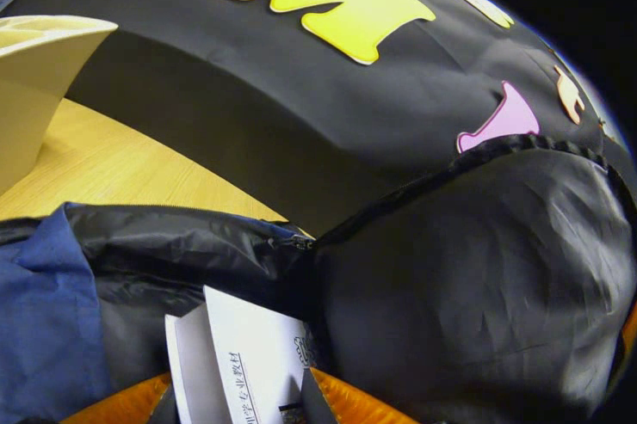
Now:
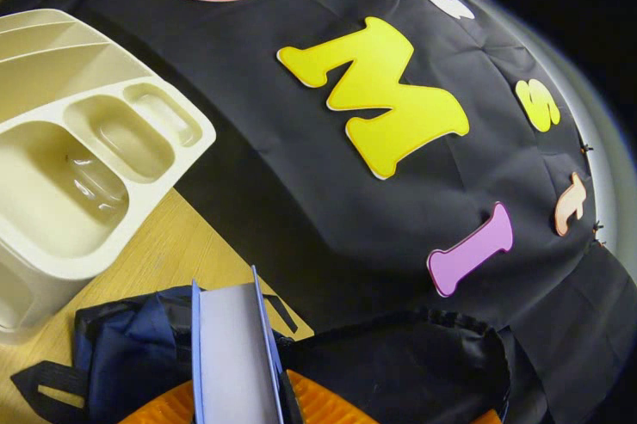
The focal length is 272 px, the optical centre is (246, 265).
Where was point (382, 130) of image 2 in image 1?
[344, 20]
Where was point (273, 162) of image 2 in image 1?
[232, 72]
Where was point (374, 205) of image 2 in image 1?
[369, 89]
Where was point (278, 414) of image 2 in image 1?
on the gripper
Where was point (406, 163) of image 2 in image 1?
[387, 47]
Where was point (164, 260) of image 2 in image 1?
[117, 191]
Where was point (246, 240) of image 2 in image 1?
[233, 168]
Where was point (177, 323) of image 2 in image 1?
[89, 237]
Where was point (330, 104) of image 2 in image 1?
[275, 8]
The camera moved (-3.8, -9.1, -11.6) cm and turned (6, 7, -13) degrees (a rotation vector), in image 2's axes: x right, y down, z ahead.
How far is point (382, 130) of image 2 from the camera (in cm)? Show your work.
Same point in image 1: (344, 20)
Lens distortion: too large to triangulate
Estimated depth ≈ 41.5 cm
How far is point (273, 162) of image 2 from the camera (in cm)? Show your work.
Same point in image 1: (232, 72)
Lens distortion: too large to triangulate
Estimated depth ≈ 47.1 cm
